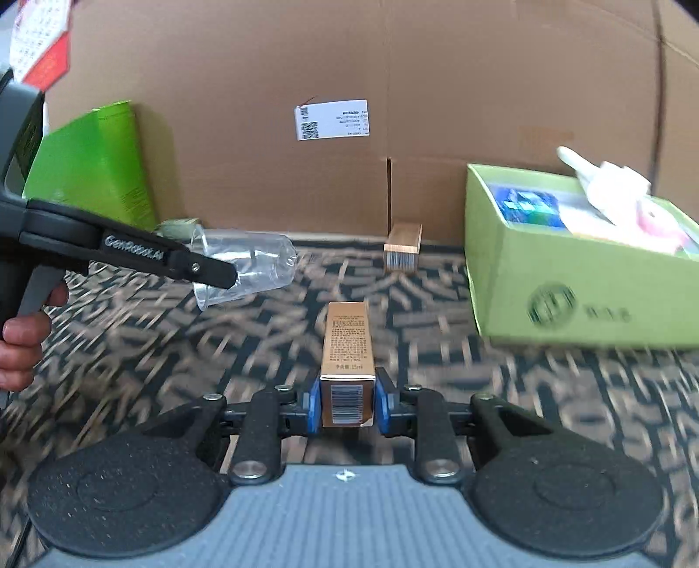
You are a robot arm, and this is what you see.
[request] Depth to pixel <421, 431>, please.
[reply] 72 mm
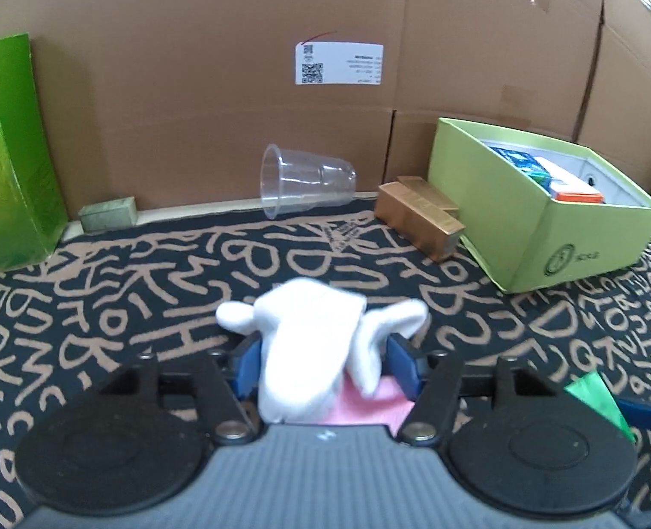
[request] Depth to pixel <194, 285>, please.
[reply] 213 mm
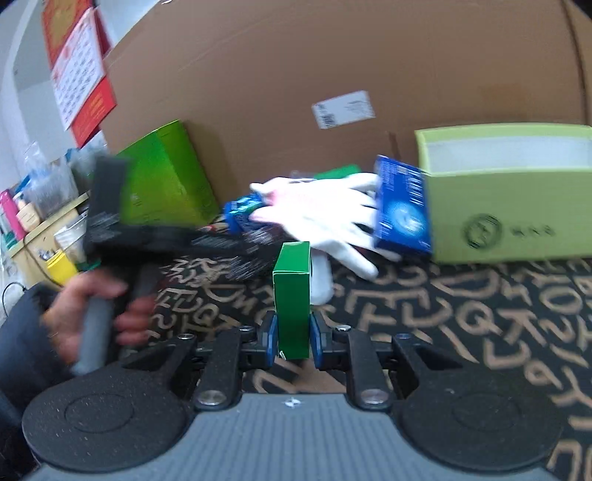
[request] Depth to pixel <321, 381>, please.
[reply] 174 mm
